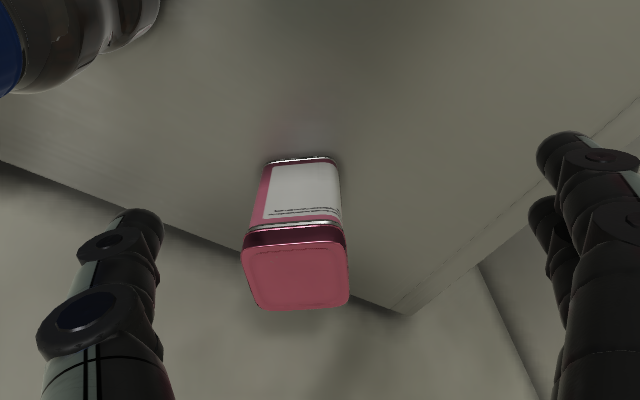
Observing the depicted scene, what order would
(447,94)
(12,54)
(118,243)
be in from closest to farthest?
(118,243)
(12,54)
(447,94)

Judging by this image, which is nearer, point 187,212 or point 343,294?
point 343,294

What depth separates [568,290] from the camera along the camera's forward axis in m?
0.09

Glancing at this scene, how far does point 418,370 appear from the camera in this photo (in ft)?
1.52

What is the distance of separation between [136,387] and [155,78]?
283 mm

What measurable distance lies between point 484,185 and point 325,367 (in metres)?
0.26

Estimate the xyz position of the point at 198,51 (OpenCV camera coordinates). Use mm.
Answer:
(-95, -116, 278)

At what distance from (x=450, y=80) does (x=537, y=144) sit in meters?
0.11

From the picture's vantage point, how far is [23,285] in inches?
11.64

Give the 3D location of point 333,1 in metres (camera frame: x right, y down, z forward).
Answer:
(0.010, -0.144, 0.257)

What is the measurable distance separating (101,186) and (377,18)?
0.30 metres

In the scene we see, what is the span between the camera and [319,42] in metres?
0.27

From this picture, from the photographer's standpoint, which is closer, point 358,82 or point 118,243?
point 118,243

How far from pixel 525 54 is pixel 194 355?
382 mm

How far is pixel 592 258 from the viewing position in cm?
6.3

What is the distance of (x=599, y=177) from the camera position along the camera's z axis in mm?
83

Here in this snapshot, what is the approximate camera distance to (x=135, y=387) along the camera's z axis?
6.2 cm

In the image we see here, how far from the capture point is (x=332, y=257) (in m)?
0.25

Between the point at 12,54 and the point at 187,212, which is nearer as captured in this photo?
the point at 12,54

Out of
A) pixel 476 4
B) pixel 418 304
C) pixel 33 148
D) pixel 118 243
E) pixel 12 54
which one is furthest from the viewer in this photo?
pixel 418 304

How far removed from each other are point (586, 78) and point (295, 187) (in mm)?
255

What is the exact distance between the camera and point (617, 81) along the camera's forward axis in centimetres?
29.2

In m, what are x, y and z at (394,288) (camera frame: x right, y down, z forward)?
(0.095, 0.113, 0.455)
